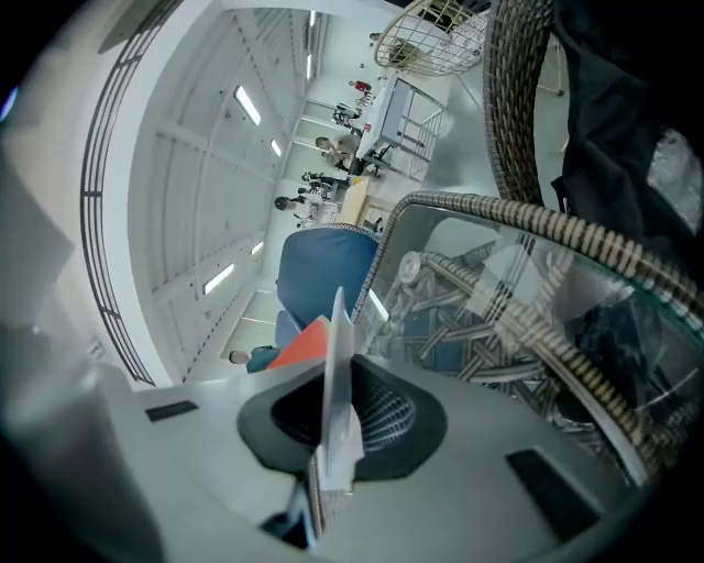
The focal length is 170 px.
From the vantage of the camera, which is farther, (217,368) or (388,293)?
(217,368)

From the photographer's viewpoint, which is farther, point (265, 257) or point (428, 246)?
point (265, 257)

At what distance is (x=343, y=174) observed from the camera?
521.1 centimetres

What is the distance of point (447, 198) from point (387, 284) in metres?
0.107

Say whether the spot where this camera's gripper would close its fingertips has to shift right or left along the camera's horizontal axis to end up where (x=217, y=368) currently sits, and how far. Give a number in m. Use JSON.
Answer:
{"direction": "left", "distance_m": 2.751}

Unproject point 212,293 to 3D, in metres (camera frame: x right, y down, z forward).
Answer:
(-3.082, 0.346, 3.041)

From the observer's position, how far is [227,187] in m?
2.579

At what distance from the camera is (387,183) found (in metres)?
2.372

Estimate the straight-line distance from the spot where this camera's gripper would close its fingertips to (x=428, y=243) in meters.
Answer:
0.120

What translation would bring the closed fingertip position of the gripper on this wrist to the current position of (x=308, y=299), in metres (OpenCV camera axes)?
(-0.148, 0.026, 0.474)

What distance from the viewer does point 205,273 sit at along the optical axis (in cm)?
255.4

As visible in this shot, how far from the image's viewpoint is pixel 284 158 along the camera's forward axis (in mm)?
4780

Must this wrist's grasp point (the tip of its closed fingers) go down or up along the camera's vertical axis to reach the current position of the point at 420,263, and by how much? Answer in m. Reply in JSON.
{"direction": "up", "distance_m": 0.065}

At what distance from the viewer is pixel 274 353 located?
218.5 cm

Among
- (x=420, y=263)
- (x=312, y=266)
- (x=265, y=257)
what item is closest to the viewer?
(x=420, y=263)

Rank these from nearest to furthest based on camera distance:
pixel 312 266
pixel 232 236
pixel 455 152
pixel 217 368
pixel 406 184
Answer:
pixel 312 266, pixel 455 152, pixel 406 184, pixel 217 368, pixel 232 236

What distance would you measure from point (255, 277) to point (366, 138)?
643.4cm

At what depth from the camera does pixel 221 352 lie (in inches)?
116.77

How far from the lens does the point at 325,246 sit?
485mm

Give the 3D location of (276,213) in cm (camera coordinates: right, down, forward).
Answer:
(-272.0, -231.2, 549.7)

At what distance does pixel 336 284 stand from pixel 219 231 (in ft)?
11.951

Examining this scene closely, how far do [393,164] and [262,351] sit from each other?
11.408 ft

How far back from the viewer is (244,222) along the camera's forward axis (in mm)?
4032

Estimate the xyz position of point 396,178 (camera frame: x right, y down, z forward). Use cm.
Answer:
(64.0, -141.2, 211.8)

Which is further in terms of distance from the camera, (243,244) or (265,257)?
(265,257)

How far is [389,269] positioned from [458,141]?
1350 millimetres

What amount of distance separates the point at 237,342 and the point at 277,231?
3996mm
